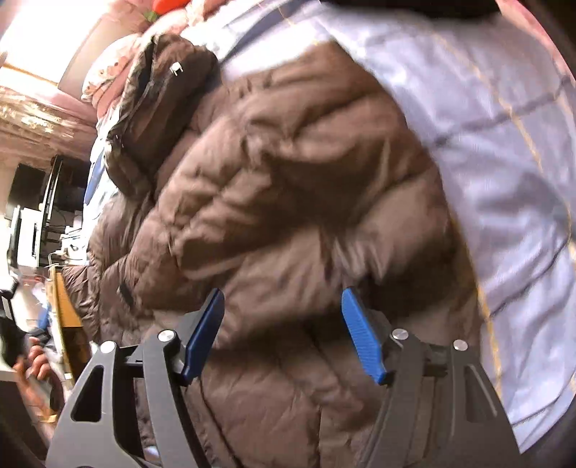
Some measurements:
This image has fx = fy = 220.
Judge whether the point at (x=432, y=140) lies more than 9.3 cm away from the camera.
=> yes
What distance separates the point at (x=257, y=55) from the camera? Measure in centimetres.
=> about 25.1 cm
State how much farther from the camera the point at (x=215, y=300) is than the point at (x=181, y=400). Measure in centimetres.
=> about 5.2 cm
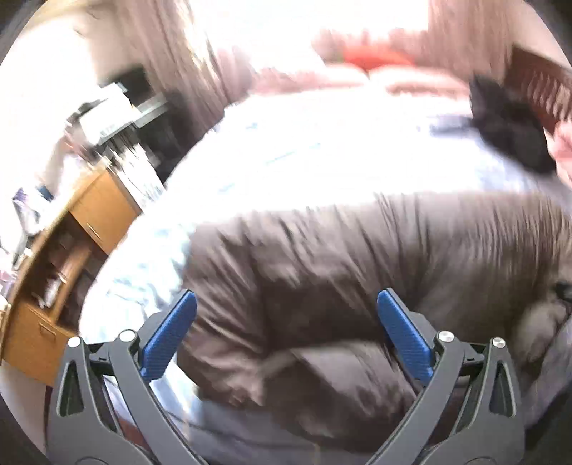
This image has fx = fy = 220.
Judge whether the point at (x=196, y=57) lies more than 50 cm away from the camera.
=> yes
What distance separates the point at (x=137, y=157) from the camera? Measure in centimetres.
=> about 117.3 cm
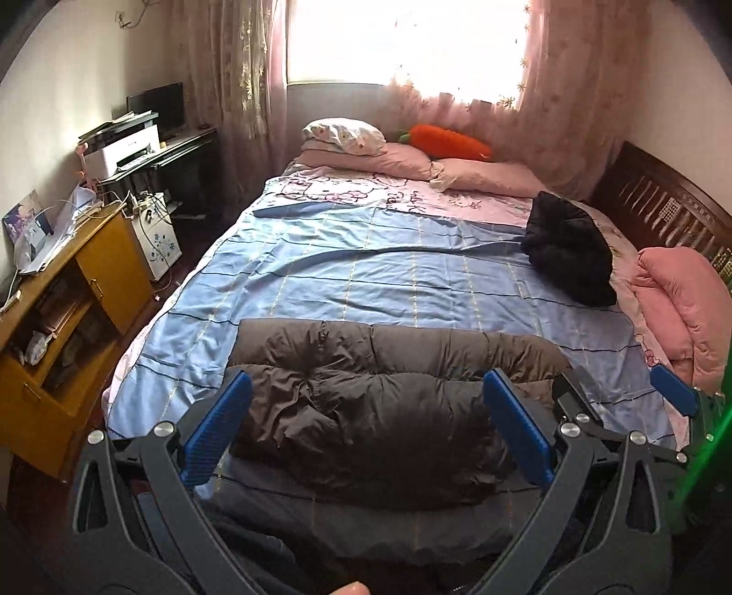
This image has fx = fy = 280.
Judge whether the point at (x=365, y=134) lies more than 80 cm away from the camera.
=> yes
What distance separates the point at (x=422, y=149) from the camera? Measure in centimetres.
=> about 139.4 cm
